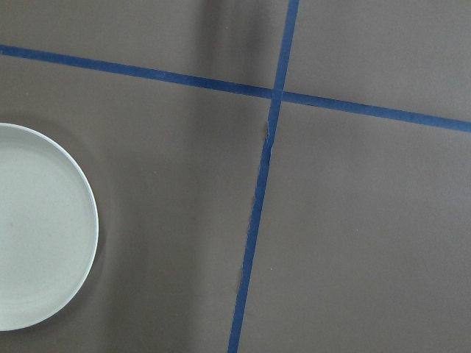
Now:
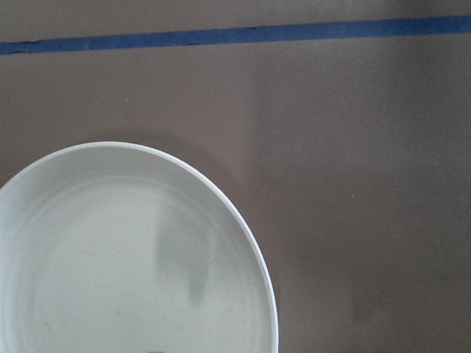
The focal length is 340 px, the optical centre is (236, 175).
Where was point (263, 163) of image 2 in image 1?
[108, 147]
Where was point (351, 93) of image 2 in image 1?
[162, 114]
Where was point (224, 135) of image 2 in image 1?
[87, 126]
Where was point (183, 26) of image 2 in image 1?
[68, 52]
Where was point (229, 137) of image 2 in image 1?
[90, 128]
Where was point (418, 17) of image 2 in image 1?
[203, 77]
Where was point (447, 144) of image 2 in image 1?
[206, 150]
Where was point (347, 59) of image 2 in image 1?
[163, 94]
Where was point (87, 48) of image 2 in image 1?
[1, 52]
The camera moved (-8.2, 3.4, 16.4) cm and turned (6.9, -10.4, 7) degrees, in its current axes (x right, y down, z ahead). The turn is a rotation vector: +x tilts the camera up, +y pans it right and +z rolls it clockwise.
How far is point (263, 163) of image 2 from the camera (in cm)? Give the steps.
In image 1: (108, 147)
Lens distortion: small
Without the rotation = (108, 147) rotated by (-6.9, 10.4, -7) degrees = (175, 200)
Shift in x = 175 - 263 = -88 px
Pixels from centre = 175 - 236 = -61 px
Depth = (focal length * move right - pixels from centre * move ahead) / shift = (340 * (-8.2) - (-61) * 16.4) / (-88) = (-2788 - (-1000.4)) / (-88) = -1787.6 / (-88) = 20.3 cm
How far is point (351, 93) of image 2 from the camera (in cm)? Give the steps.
In image 1: (162, 114)
Lens distortion: small
Without the rotation = (162, 114) rotated by (-6.9, 10.4, -7) degrees = (221, 162)
Shift in x = 221 - 351 = -130 px
Pixels from centre = 221 - 236 = -15 px
Depth = (focal length * move right - pixels from centre * move ahead) / shift = (340 * (-8.2) - (-15) * 16.4) / (-130) = (-2788 - (-246)) / (-130) = -2542 / (-130) = 19.6 cm
